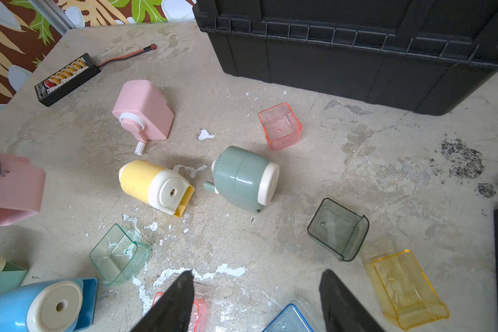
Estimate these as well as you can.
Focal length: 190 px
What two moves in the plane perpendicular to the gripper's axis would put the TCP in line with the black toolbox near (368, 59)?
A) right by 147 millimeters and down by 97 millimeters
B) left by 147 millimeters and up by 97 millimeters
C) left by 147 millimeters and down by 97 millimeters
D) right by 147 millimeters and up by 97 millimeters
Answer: D
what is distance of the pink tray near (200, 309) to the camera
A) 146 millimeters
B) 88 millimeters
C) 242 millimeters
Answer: C
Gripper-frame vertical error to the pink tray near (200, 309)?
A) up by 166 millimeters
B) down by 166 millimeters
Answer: B
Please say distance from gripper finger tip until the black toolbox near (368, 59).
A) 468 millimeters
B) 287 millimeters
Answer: B
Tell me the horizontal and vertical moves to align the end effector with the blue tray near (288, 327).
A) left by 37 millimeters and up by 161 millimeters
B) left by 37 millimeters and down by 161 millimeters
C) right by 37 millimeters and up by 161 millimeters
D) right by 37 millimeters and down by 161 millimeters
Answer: D
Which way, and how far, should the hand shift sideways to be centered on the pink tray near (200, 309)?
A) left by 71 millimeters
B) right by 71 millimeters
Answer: A
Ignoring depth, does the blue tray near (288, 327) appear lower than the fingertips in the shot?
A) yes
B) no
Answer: A
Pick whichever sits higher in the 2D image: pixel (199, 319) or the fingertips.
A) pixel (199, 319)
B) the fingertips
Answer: B
